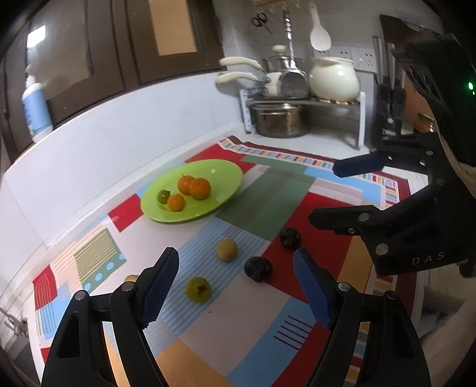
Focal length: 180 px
After a vertical flip of this frame, where would the white teapot at (333,79) appear: left or right? Format: JSON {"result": "right"}
In image pixels, stepping by dx = x of the white teapot at (333,79) minus x of the tan fruit at (227,250) moves you which way, right or left? Format: JSON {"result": "right"}
